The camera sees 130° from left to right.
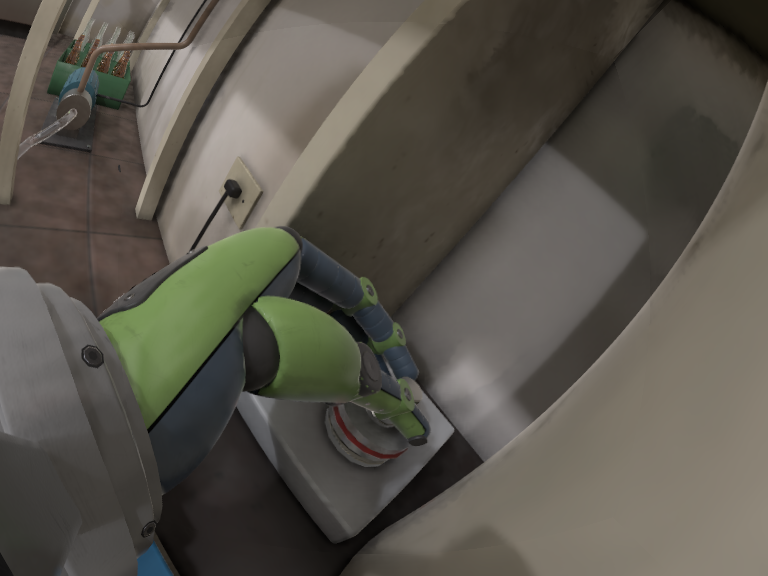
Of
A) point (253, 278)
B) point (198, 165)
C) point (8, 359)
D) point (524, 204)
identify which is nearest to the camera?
point (8, 359)

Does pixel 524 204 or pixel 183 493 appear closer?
pixel 183 493

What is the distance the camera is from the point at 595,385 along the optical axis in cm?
8.8

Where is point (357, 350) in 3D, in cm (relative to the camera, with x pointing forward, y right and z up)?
(11.2, -0.9, -2.1)

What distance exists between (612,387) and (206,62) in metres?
0.817

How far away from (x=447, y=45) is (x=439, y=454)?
0.940 ft

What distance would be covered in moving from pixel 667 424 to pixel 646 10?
38.7 cm

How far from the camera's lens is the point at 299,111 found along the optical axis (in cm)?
45.2

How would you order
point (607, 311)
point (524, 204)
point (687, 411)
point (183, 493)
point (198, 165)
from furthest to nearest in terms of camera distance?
1. point (198, 165)
2. point (524, 204)
3. point (607, 311)
4. point (183, 493)
5. point (687, 411)

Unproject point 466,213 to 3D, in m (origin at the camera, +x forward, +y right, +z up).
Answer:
(0.282, 0.071, 0.064)

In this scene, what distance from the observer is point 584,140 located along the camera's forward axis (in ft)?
0.830

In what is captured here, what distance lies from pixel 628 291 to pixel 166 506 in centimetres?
34.4

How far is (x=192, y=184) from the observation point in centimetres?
63.6

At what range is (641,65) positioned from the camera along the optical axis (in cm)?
21.2

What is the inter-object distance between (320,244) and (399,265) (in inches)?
3.93

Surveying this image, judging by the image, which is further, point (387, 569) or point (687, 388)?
point (387, 569)

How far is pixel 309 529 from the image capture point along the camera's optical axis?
0.475ft

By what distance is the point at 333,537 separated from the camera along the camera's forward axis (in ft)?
0.468

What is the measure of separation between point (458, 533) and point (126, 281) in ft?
2.416

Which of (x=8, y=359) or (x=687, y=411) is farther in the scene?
(x=687, y=411)

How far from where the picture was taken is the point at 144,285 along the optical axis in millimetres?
66

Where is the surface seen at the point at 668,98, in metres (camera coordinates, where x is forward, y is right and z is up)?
(0.202, 0.266, 0.177)

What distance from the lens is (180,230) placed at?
2.160 ft
